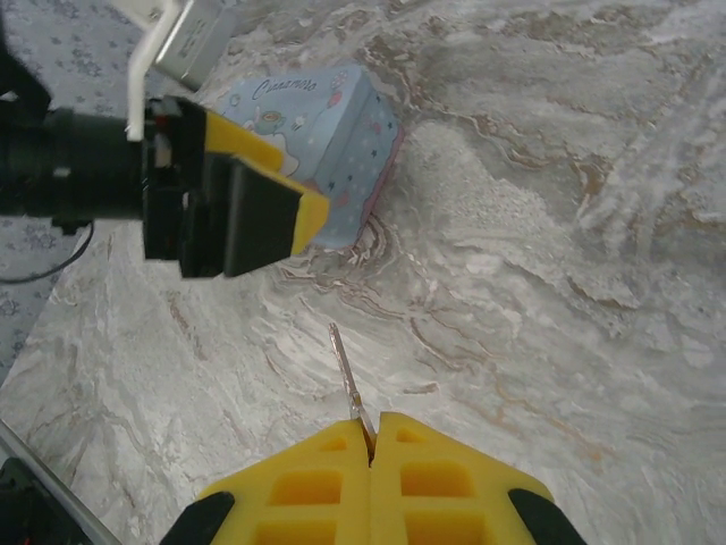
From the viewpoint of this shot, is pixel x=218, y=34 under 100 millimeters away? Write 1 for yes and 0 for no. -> 0
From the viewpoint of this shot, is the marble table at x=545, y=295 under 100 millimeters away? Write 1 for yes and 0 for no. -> 0
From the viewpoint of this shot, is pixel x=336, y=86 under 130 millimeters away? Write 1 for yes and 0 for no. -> 0
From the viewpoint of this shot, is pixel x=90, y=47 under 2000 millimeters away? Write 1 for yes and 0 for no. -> 1
